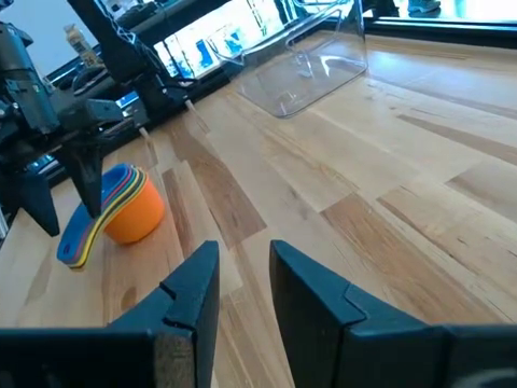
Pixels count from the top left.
After a 340 millimetres push forward along its pointing axis, is the end effector still shy of the nested measuring cups at column 113, row 208? Return a boolean.
False

Where does the nested measuring cups at column 113, row 208 sit, left or right, with respect to the gripper?
Left

